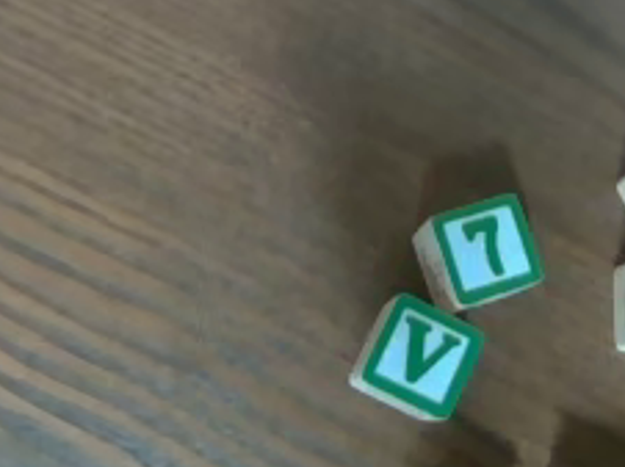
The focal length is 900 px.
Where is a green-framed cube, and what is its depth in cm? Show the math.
Position in the image: (474, 239)
Opposite edges: (425, 271), (533, 236)
Apparent size = sqrt((533 - 425)**2 + (271 - 236)**2) = 114 px
Real size ~ 3.6 cm
Distance = focal length * real size / apparent size = 900 * 3.6 / 114 = 28.4 cm
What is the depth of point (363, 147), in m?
0.31
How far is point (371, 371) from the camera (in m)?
0.27
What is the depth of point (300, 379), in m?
0.30
